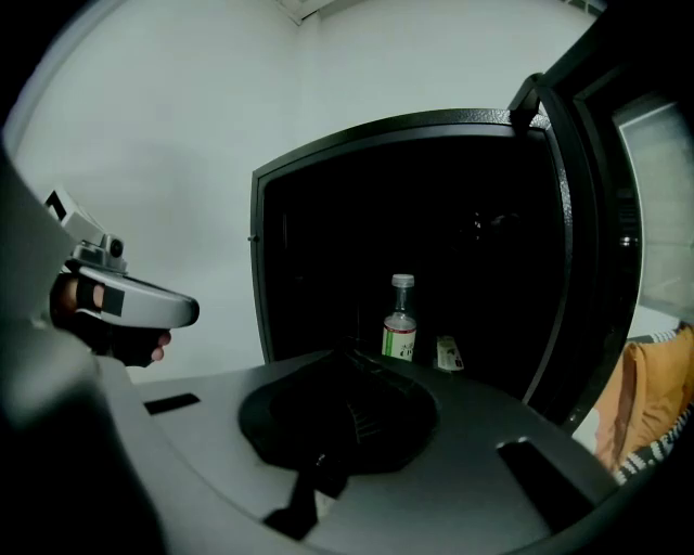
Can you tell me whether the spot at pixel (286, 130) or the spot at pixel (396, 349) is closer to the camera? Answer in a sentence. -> The spot at pixel (396, 349) is in front.
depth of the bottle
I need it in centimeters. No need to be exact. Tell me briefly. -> Around 28 cm.
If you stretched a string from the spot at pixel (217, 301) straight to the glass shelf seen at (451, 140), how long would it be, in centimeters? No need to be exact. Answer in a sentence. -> I can't tell, because I don't see any glass shelf.
